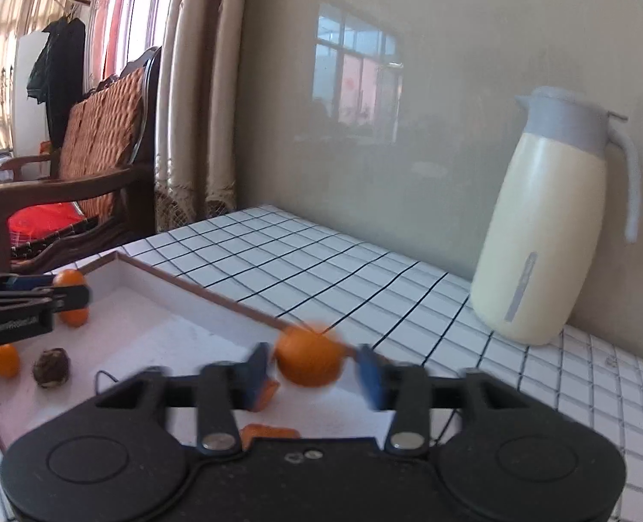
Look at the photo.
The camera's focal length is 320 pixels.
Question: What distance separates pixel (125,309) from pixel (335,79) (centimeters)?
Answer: Close to 47.4 centimeters.

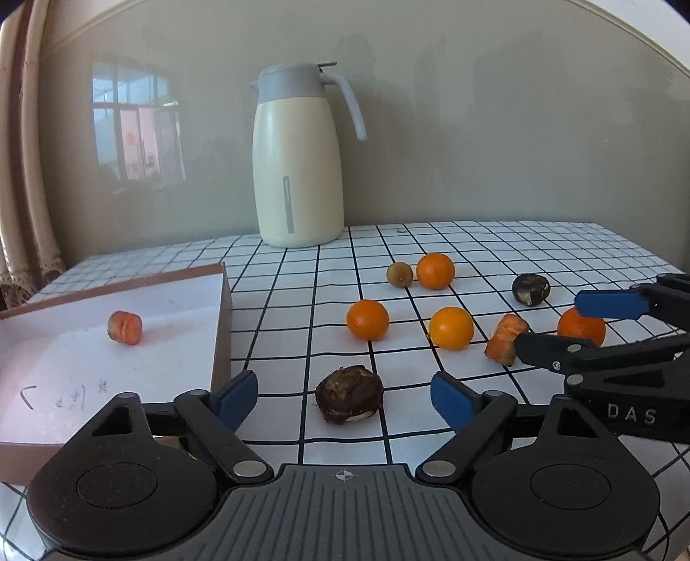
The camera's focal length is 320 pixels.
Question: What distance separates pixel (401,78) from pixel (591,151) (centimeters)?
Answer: Close to 45.8 centimeters.

